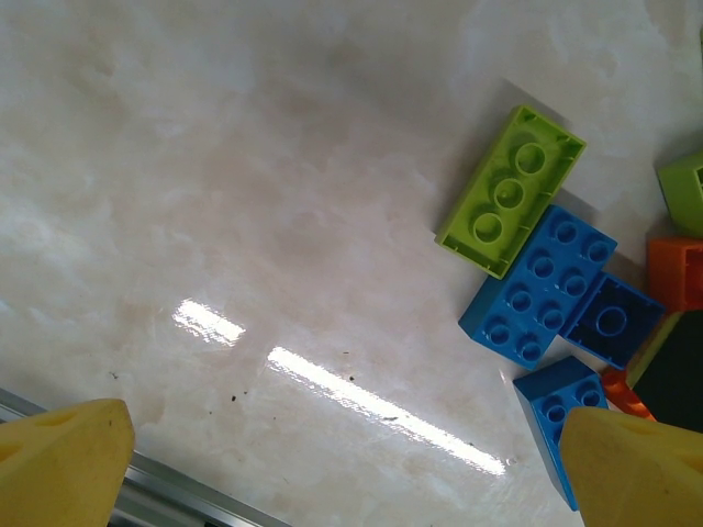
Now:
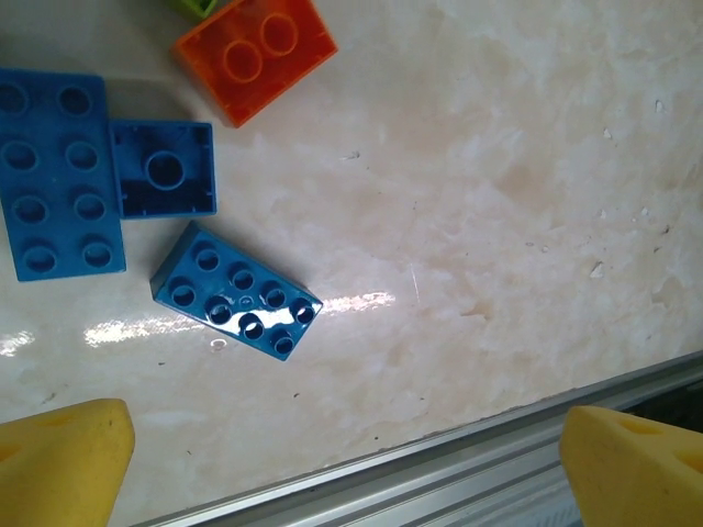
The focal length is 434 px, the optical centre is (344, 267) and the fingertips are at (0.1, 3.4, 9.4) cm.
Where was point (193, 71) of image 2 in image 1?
[678, 270]
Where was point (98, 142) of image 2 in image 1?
[588, 282]
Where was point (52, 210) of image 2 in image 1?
[529, 307]
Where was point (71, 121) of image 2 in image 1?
[585, 262]
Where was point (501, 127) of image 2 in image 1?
out of view
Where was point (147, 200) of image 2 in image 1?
[586, 334]
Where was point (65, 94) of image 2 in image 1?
[597, 246]
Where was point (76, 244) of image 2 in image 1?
[523, 336]
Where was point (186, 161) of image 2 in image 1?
[628, 323]
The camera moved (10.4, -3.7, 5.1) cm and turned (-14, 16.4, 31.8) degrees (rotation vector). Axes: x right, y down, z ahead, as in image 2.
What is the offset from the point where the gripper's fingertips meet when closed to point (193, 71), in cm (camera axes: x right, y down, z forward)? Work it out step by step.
In image 1: (678, 270)
Lens distortion: small
Corrected for the turn = (678, 270) rotated by (14, -16.4, -31.8) degrees = (463, 41)
Shift in x = 463 - 193 = 270 px
Pixels from centre = 463 - 344 = 119 px
Depth = (focal length * move right - pixels from centre * move ahead) / shift = (434 * 10.4 - 119 * 5.1) / 270 = (4513.6 - 606.9) / 270 = 3906.7 / 270 = 14.5 cm
Right of the camera = (x - centre x) * depth / focal length = (193 - 344) * 14.5 / 434 = -5.0 cm
Down from the camera = (y - centre y) * depth / focal length = (71 - 267) * 14.5 / 434 = -6.5 cm
Offset = (right, down, depth) - fingertips = (-5.0, -6.5, 14.5) - (0.1, 3.4, 9.4) = (-5.1, -9.9, 5.1) cm
Is that point where the fingertips would close? no
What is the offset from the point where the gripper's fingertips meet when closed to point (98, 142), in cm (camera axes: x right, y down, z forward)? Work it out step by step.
In image 1: (588, 282)
Lens distortion: small
Corrected for the turn = (588, 282) rotated by (14, -16.4, -31.8) degrees = (403, 90)
Shift in x = 403 - 98 = 305 px
Pixels from centre = 403 - 344 = 59 px
Depth = (focal length * move right - pixels from centre * move ahead) / shift = (434 * 10.4 - 59 * 5.1) / 305 = (4513.6 - 300.9) / 305 = 4212.7 / 305 = 13.8 cm
Right of the camera = (x - centre x) * depth / focal length = (98 - 344) * 13.8 / 434 = -7.8 cm
Down from the camera = (y - centre y) * depth / focal length = (142 - 267) * 13.8 / 434 = -4.0 cm
Offset = (right, down, depth) - fingertips = (-7.8, -4.0, 13.8) - (0.1, 3.4, 9.4) = (-7.9, -7.4, 4.4) cm
Is that point where the fingertips would close? no
